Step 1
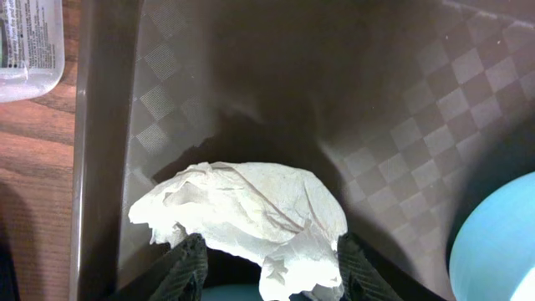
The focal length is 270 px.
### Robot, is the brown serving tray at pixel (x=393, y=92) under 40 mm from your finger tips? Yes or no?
no

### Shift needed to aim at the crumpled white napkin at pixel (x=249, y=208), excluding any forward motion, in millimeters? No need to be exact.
6 left; 8 up

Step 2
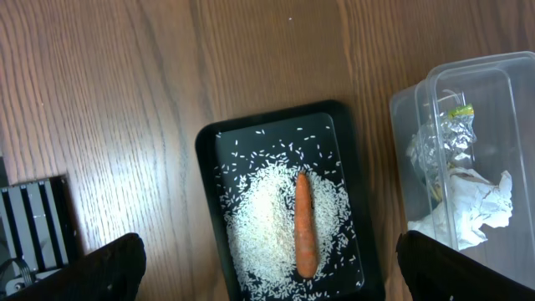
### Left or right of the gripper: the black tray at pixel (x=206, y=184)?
left

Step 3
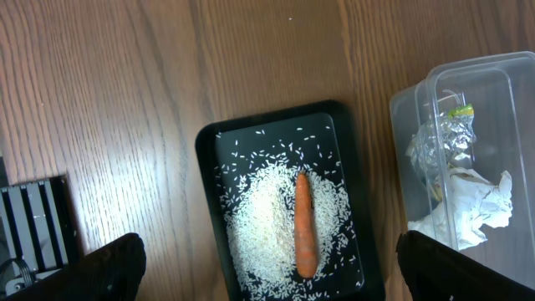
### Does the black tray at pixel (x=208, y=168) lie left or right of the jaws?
left

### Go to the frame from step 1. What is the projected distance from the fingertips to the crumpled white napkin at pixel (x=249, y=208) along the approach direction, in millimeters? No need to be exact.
12

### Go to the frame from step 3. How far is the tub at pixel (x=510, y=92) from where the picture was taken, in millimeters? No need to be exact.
320

